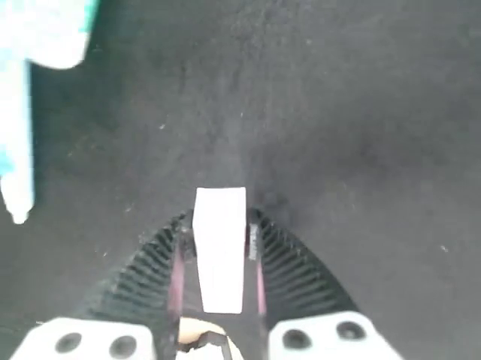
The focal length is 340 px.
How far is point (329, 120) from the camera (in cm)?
13.5
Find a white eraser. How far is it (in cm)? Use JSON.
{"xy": [219, 210], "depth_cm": 12.1}
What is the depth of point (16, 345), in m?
0.256
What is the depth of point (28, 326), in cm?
24.0
